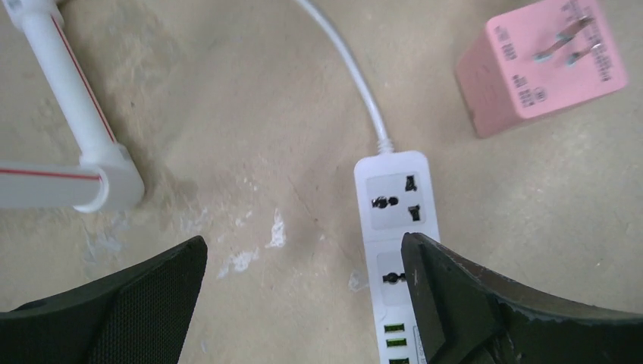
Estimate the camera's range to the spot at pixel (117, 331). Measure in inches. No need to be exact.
3 inches.
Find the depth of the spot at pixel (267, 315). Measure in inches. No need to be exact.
10 inches.
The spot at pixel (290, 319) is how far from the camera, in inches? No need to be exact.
10 inches.
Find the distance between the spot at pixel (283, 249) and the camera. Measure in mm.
251 millimeters.
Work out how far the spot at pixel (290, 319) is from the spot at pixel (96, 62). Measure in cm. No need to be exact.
27 centimeters.
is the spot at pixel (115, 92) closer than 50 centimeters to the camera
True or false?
True.
